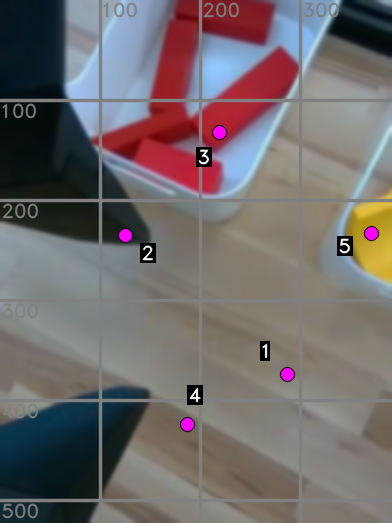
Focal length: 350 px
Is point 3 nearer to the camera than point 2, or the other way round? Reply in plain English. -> Point 2, by the look of it.
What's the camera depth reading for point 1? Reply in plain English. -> Its depth is about 25.4cm.
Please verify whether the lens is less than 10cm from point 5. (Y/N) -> N
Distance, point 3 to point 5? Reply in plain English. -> The distance is about 13.4cm.
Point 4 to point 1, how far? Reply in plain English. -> Just about 8.3cm.
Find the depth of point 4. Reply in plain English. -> Looks like 25.3cm.
